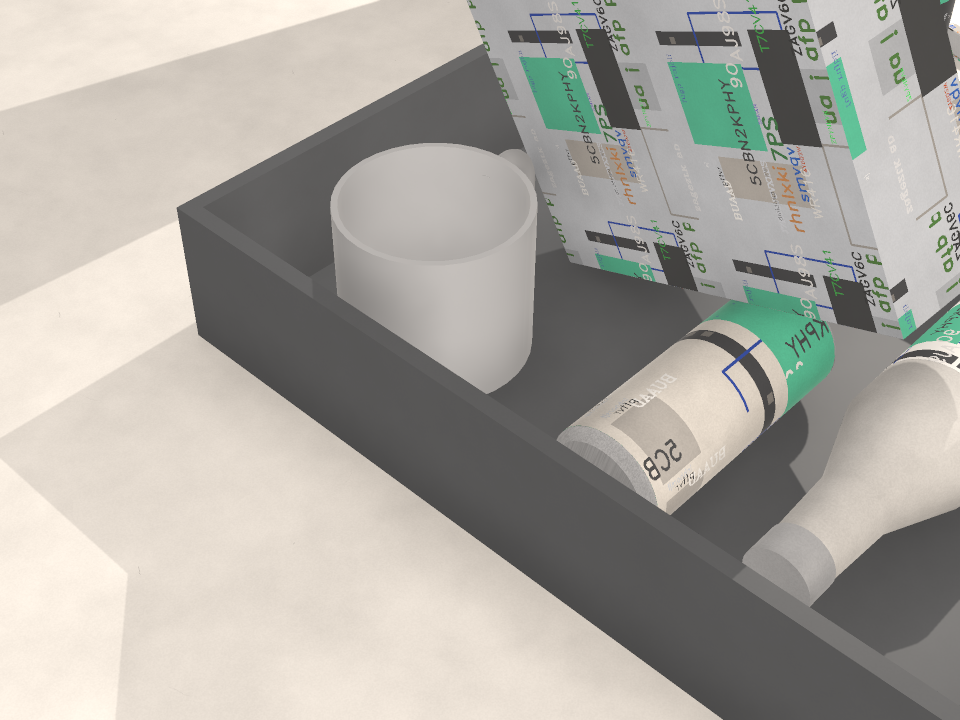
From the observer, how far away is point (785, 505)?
23.44 inches

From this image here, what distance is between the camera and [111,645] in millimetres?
545

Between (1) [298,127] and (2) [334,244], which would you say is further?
(1) [298,127]

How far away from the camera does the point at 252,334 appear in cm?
63.7

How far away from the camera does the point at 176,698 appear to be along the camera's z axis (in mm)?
528

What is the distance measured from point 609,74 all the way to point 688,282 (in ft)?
0.336

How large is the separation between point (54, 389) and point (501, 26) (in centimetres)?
26.2

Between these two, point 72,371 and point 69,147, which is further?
point 69,147

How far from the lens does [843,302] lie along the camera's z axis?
0.556 metres

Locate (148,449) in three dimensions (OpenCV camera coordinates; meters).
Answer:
(-0.145, 0.039, 0.622)

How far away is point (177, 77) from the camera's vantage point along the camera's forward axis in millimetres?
849

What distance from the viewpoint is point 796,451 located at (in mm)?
619

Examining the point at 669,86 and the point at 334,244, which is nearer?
the point at 669,86

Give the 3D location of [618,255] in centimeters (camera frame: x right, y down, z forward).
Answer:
(6.6, -4.9, 67.3)

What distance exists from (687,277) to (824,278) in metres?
0.090

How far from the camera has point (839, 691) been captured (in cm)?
46.4

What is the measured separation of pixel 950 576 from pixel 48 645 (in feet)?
1.164
